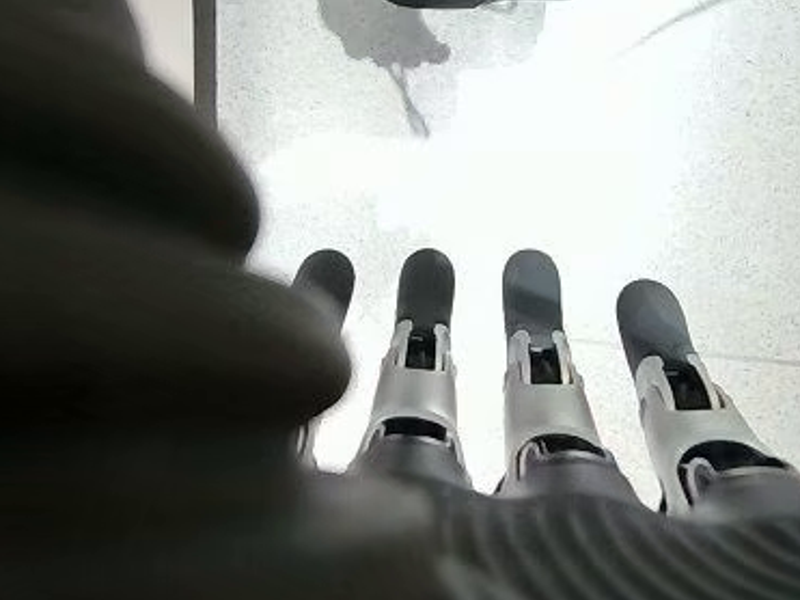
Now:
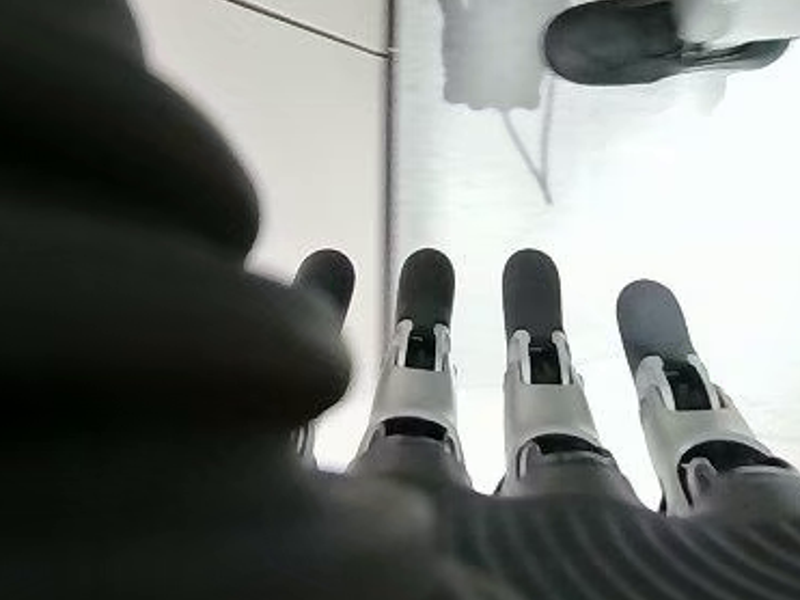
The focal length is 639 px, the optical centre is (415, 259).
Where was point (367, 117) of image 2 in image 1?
[180, 27]
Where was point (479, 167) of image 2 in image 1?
[307, 88]
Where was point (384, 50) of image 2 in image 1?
out of view
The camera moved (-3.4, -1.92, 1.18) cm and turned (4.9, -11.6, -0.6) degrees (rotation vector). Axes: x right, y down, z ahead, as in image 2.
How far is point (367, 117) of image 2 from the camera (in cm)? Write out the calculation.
In image 1: (180, 27)
Lens distortion: small
Corrected for the turn = (180, 27) rotated by (-4.9, 11.6, 0.6) degrees = (325, 95)
Parallax in x = 325 - 367 = -42 px
Pixels from centre = 325 - 415 = -90 px
Depth = (focal length * move right - pixels from centre * move ahead) / parallax = (639 * (-3.4) - (-90) * 1.18) / (-42) = (-2172.6 - (-106.2)) / (-42) = -2066.4 / (-42) = 49.2 cm
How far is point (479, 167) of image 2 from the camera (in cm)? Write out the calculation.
In image 1: (307, 88)
Lens distortion: small
Corrected for the turn = (307, 88) rotated by (-4.9, 11.6, 0.6) degrees = (440, 147)
Parallax in x = 440 - 479 = -39 px
Pixels from centre = 440 - 415 = 25 px
Depth = (focal length * move right - pixels from centre * move ahead) / parallax = (639 * (-3.4) - 25 * 1.18) / (-39) = (-2172.6 - 29.5) / (-39) = -2202.1 / (-39) = 56.5 cm
